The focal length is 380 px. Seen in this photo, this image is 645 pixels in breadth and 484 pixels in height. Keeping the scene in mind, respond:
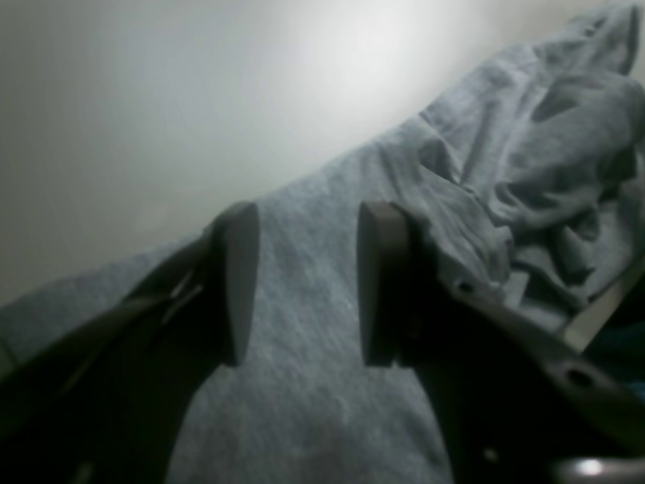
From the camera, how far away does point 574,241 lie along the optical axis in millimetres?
262

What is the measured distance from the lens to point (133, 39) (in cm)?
20.5

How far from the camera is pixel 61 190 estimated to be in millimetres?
173

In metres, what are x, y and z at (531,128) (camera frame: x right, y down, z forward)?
(0.146, -0.079, 0.270)

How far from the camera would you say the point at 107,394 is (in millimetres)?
61

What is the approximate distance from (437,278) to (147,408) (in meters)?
0.065

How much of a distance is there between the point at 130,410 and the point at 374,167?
17.9 centimetres

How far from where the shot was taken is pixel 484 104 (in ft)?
0.908

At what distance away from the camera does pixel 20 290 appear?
6.19 inches

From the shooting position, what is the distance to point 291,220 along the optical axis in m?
0.192

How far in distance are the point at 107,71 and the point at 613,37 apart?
36.6cm

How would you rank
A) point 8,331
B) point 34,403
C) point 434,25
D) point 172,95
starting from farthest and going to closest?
1. point 434,25
2. point 172,95
3. point 8,331
4. point 34,403

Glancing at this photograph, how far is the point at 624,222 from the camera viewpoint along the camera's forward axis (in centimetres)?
30.4

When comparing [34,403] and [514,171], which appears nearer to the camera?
[34,403]

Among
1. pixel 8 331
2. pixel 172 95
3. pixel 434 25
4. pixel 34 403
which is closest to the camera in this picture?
pixel 34 403

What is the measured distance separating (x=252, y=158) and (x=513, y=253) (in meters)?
0.172

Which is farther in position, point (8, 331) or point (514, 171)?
point (514, 171)

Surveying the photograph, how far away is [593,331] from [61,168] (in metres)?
0.343

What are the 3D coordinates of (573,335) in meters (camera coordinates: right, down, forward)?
(0.173, 0.065, 0.265)

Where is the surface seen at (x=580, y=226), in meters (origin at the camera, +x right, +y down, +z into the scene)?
(0.185, -0.011, 0.276)

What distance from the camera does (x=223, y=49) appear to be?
0.223 meters

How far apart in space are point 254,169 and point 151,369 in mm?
151

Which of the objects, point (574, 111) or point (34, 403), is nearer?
point (34, 403)
